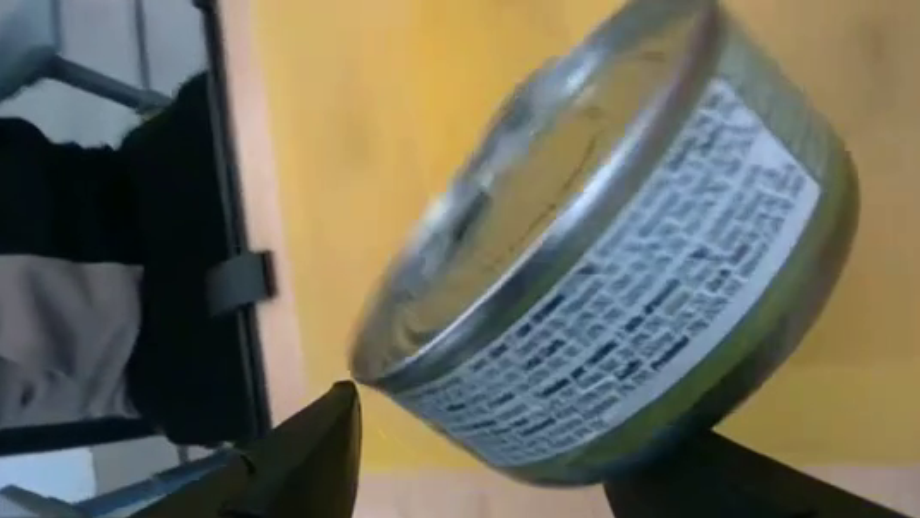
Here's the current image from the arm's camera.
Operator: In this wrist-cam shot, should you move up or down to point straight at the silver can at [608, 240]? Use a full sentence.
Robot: To point right at the silver can at [608, 240], the image-frame shift for the gripper is up.
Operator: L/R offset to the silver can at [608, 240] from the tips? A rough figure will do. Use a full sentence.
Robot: Relative to the jaws, the side-to-side position of the silver can at [608, 240] is 9 mm to the right.
